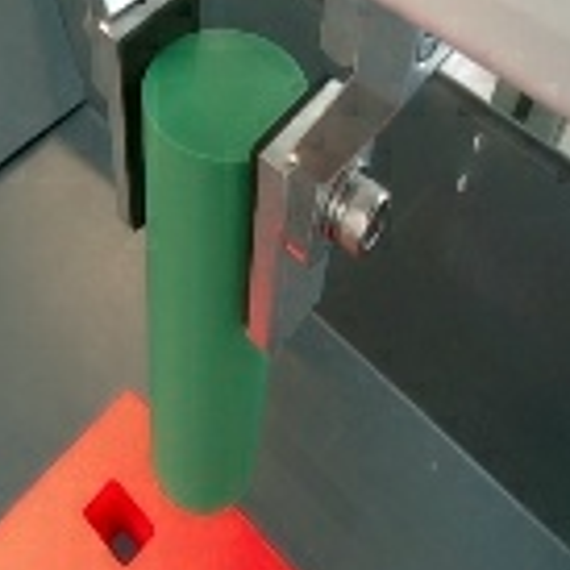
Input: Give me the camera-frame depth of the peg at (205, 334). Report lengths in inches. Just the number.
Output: 5.6
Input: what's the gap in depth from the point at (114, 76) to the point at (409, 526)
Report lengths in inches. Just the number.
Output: 11.1
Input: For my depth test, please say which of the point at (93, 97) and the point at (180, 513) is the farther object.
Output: point at (93, 97)
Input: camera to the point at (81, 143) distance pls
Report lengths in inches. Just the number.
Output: 21.7
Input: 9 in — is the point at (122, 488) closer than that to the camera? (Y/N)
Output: N
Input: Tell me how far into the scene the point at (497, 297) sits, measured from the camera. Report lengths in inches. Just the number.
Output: 14.6
